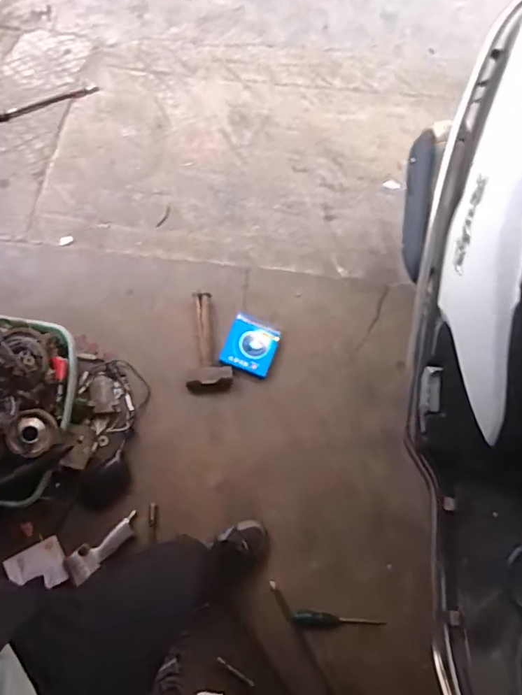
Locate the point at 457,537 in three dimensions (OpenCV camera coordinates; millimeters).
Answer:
(404, 397, 1079)

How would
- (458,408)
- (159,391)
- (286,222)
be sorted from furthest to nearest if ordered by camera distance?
(286,222) > (159,391) > (458,408)

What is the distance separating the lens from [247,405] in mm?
1406

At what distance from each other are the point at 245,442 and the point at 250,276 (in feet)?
1.591

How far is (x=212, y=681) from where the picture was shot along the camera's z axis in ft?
4.102

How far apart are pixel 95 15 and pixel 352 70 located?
1.046 m

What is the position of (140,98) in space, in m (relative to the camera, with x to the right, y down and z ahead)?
(-0.438, -0.889, 1.829)

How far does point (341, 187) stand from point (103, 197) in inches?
30.38

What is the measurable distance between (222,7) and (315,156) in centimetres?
93.2

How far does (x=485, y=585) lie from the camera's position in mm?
1064

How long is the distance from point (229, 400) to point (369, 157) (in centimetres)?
99.0

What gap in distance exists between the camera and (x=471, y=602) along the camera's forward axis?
3.474 feet

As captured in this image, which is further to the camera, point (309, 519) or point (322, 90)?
point (322, 90)

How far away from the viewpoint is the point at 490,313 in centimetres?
94.9

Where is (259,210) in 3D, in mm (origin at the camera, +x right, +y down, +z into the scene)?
(-12, -431, 1639)

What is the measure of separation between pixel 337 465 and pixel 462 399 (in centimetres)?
45.9

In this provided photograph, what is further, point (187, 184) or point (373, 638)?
point (187, 184)

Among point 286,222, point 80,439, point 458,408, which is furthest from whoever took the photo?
point 286,222

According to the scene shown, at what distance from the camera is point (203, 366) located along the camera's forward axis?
139.1 centimetres

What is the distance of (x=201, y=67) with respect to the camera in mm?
1941

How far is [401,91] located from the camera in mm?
2020

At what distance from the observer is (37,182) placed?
157.4 centimetres

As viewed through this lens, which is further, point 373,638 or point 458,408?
point 373,638
